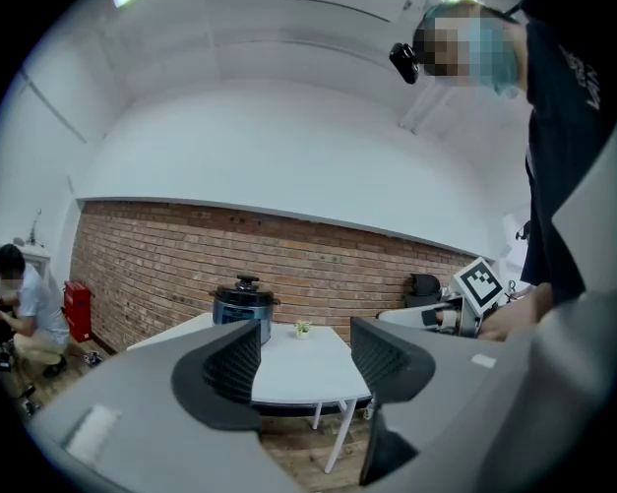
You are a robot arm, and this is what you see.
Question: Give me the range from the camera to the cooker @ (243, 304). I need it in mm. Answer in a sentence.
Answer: Measured from the camera, the cooker @ (243, 304) is 479 mm away.

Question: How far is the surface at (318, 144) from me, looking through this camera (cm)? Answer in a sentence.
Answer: From the viewpoint of this photo, the surface at (318, 144) is 97.6 cm away.

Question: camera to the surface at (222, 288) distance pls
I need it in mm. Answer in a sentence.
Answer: In this image, the depth of the surface at (222, 288) is roughly 510 mm.

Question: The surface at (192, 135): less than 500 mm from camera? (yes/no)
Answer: no

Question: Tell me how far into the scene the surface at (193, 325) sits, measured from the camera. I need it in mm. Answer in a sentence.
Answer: The surface at (193, 325) appears at a camera distance of 554 mm.

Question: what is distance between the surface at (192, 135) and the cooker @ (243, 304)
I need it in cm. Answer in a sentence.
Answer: Going straight from the surface at (192, 135) to the cooker @ (243, 304) covers 135.5 cm.

